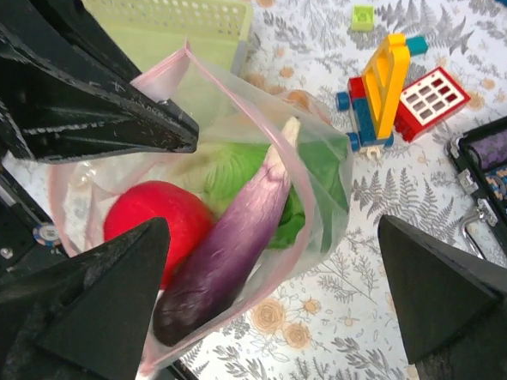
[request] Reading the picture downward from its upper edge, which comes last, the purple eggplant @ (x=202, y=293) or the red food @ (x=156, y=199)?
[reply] the purple eggplant
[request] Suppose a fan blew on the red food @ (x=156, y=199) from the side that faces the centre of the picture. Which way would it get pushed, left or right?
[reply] left
